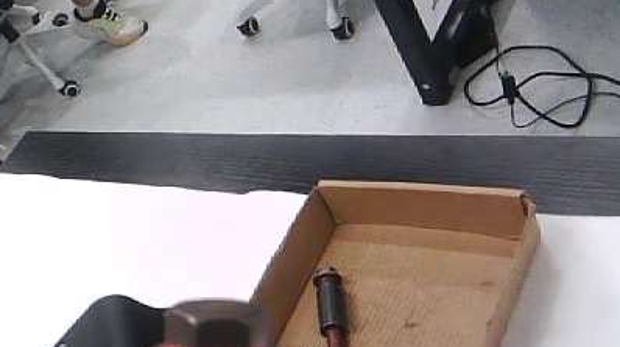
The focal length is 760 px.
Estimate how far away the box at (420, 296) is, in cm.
52.2
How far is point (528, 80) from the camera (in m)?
1.603
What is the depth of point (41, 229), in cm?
80.0
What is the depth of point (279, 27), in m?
2.239
